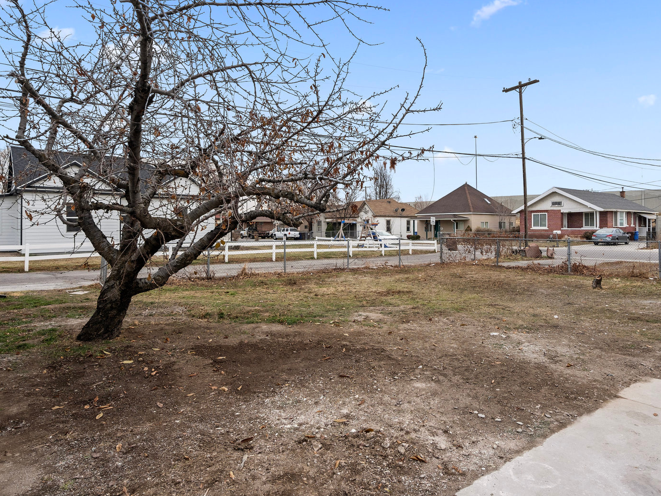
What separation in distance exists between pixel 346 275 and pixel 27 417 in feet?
39.5

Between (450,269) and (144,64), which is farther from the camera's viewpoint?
(450,269)

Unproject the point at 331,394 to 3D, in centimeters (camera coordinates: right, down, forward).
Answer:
(3, 143, 471)

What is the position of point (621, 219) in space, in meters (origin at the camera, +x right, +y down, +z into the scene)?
(24.35, -2.39, 36.43)

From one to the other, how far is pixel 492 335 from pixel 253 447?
4408mm

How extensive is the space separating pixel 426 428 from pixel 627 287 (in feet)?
35.6

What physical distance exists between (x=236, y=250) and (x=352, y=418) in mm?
20468

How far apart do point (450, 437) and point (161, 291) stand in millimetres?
10007

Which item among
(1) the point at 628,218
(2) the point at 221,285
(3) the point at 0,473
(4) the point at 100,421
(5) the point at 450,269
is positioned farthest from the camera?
(1) the point at 628,218

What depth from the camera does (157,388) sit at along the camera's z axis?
5.01 meters

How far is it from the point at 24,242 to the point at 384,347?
22.8 metres

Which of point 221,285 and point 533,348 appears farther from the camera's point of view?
point 221,285

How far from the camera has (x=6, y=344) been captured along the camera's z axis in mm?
6988

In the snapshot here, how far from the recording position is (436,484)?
10.1 ft

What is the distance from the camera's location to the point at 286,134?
16.0 ft

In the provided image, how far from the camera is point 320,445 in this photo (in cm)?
365

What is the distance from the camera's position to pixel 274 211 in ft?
18.2

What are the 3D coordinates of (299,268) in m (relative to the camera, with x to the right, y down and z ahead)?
(-1.12, 0.76, 18.56)

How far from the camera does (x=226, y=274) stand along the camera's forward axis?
53.2ft

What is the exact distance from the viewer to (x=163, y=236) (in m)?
5.89

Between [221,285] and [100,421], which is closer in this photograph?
[100,421]

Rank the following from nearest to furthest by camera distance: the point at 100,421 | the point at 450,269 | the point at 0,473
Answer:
1. the point at 0,473
2. the point at 100,421
3. the point at 450,269

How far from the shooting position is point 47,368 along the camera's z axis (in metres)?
5.78
